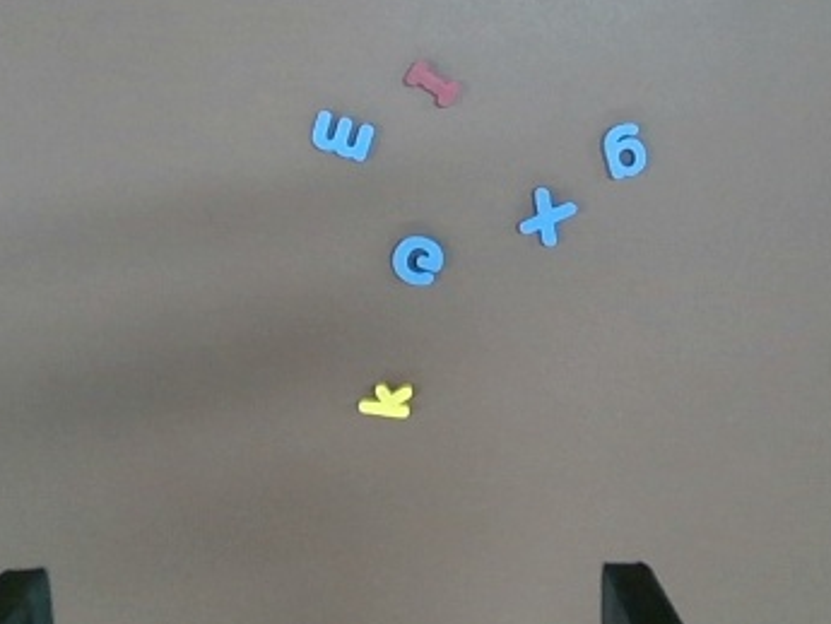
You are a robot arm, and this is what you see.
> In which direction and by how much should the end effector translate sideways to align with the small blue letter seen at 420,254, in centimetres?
3.4 cm to the right
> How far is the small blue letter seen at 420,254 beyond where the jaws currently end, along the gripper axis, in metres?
~0.438 m
